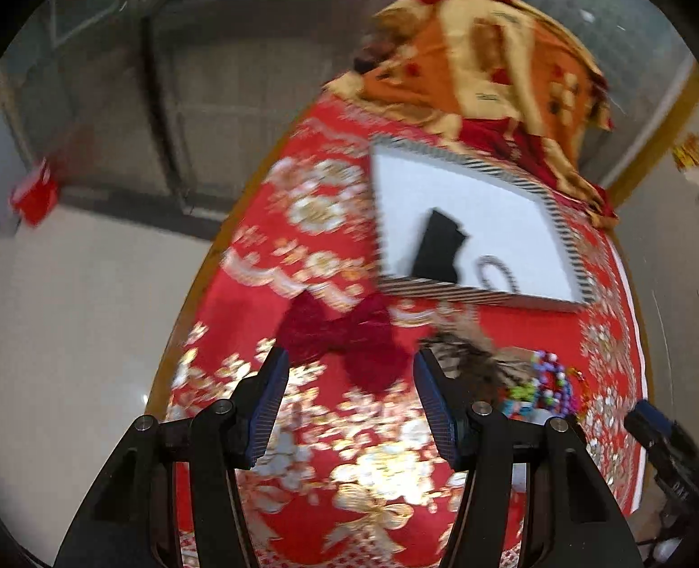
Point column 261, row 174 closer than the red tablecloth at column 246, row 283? no
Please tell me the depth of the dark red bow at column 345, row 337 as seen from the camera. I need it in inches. 8.5 in
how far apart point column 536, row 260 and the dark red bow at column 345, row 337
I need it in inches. 12.3 in
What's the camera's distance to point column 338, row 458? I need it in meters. 0.189 m
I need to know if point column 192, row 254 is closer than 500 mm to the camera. no
